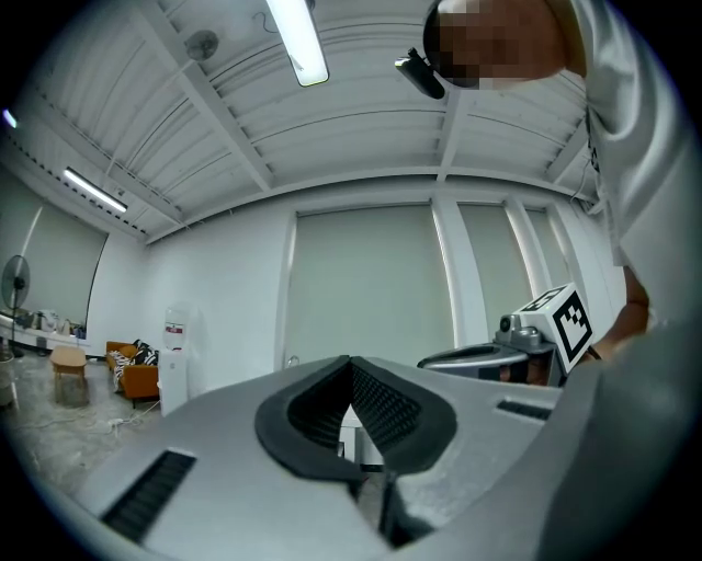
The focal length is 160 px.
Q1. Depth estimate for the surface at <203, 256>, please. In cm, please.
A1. Depth: 193.0 centimeters.

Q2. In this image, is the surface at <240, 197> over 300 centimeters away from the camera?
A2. No

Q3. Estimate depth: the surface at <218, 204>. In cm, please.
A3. Roughly 191.9 centimeters from the viewpoint.

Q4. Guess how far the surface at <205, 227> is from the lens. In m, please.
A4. The camera is 2.149 meters from the surface at <205, 227>.

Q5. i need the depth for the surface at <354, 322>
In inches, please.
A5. It's about 59.5 inches away.

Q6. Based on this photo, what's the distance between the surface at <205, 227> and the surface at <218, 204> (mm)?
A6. About 571 millimeters.

